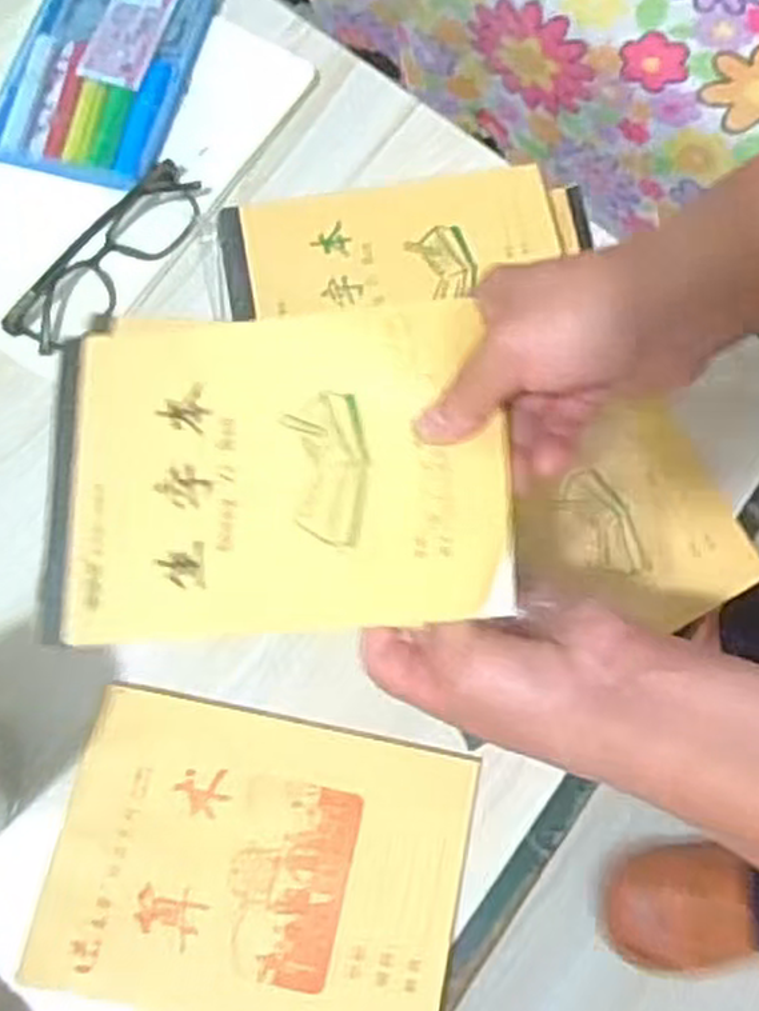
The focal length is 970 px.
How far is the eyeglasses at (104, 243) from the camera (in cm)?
55.3
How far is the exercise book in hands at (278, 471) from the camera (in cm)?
38.9
